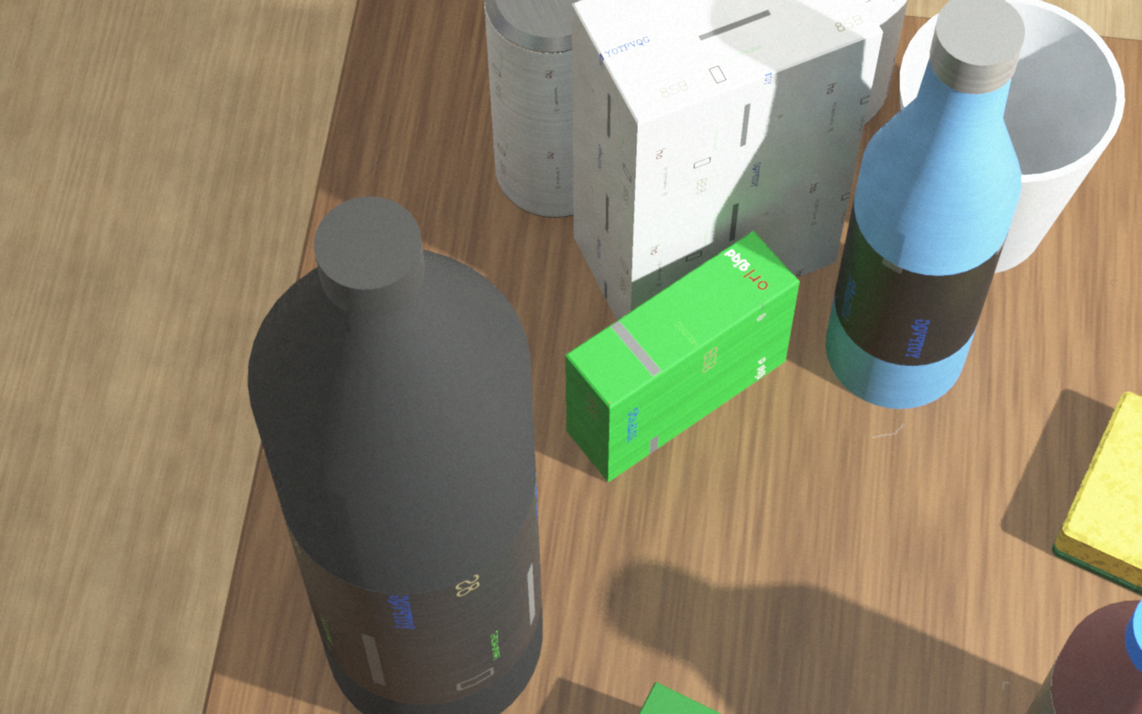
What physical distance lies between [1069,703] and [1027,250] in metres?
0.259

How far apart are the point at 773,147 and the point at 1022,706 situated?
0.794 ft

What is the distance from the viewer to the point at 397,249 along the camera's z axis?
0.620m

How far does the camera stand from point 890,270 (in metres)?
0.848

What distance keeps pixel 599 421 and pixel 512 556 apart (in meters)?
0.138

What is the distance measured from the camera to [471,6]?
103.9 centimetres

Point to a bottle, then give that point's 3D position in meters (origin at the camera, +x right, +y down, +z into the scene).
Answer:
(930, 217), at (0.131, -0.051, 0.812)

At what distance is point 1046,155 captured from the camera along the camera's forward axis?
969 millimetres

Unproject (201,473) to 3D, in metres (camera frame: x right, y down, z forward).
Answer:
(-0.295, 0.093, 1.781)

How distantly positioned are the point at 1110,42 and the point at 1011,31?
0.297 meters

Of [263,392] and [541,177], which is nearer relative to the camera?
[263,392]

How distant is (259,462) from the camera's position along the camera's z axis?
0.933 meters

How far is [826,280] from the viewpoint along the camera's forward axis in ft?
3.186

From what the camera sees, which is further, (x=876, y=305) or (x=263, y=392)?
(x=876, y=305)

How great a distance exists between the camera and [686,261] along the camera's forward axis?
2.993 feet

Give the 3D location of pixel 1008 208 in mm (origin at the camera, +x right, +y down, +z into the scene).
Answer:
(161, -55, 822)

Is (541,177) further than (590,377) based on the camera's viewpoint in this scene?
Yes

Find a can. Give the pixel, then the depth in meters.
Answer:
[533,102], 0.903 meters

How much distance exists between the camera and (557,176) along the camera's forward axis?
3.120 feet
